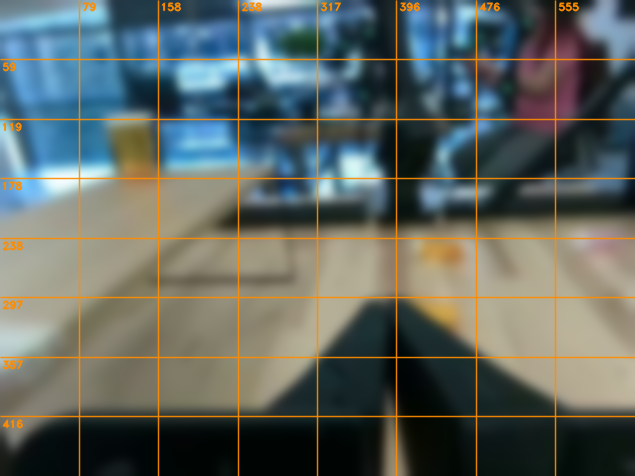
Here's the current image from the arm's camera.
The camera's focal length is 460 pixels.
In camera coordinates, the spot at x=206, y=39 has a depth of 4.16 m.
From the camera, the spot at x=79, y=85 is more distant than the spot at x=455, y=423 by 4.24 m.
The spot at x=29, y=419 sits 0.38 m from the camera.
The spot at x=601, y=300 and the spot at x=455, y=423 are 0.50 m apart.
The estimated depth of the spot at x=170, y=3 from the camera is 4.08 m.
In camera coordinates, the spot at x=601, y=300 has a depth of 0.47 m.
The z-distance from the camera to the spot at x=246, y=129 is 4.38 m.
